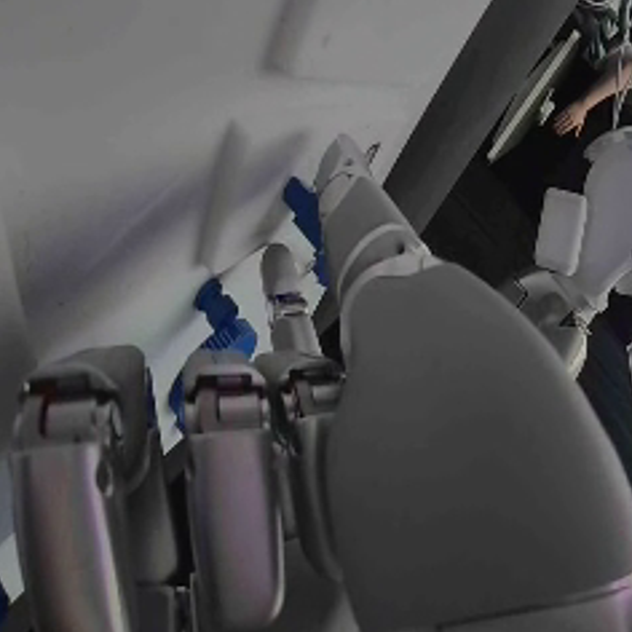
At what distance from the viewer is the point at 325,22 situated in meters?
0.089

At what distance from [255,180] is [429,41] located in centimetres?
10.0

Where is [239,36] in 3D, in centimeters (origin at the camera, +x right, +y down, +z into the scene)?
(-2.0, -5.4, 7.8)

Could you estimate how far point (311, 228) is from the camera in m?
0.135

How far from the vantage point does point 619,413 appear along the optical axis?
159.7 centimetres

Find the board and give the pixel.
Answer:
[62,25]

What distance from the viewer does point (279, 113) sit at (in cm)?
11.0

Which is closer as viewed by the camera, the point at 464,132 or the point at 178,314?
the point at 178,314

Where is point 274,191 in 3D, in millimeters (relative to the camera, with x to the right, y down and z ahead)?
(-16, -37, 133)

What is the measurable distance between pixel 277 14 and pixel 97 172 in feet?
0.177

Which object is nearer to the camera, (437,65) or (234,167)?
(234,167)

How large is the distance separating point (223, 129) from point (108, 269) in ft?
0.148

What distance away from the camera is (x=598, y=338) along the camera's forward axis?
6.558 feet

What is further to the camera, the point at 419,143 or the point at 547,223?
the point at 419,143

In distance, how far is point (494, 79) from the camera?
0.997ft

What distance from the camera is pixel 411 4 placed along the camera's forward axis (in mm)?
110

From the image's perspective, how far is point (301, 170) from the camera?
138 mm
